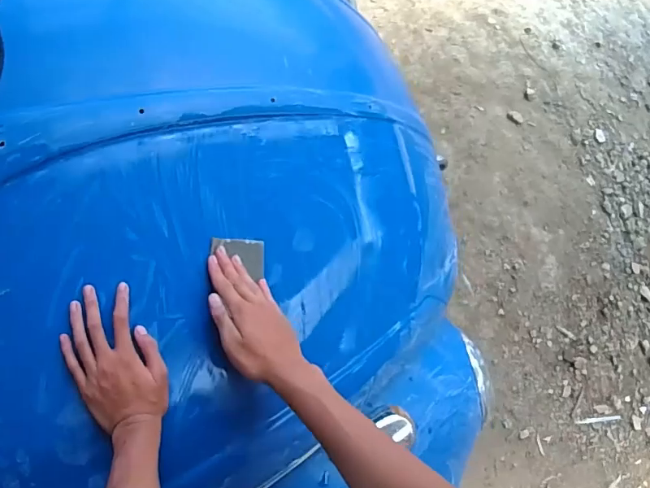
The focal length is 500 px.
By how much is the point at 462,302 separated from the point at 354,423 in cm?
119.0

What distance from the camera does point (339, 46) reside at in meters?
0.91

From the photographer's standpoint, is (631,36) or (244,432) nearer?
(244,432)

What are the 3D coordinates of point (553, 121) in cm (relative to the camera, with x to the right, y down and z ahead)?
(86.5, -50.3, 176.1)

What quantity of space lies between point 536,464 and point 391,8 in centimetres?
172.4

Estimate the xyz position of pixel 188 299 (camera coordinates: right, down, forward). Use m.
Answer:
(-0.157, 0.060, 0.555)

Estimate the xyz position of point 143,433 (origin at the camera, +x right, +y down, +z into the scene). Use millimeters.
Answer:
(-190, 185, 460)

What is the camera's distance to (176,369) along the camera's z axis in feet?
1.75

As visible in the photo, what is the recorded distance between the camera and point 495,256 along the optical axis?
161.4cm

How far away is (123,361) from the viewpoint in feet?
1.59

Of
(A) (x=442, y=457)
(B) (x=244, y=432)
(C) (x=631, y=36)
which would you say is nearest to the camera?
(B) (x=244, y=432)

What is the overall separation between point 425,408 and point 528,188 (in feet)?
3.82

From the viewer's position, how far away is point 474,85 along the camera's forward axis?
1743 millimetres

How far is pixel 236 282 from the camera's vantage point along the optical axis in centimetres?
56.5

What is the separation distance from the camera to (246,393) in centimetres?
57.3

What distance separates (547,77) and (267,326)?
177.2cm

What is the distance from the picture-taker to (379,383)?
714 mm

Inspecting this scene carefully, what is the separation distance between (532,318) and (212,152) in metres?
1.34

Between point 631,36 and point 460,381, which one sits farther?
point 631,36

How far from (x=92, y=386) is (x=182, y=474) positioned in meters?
0.15

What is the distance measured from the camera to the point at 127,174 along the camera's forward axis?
56.1 cm

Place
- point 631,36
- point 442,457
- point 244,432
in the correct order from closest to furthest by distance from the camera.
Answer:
point 244,432, point 442,457, point 631,36
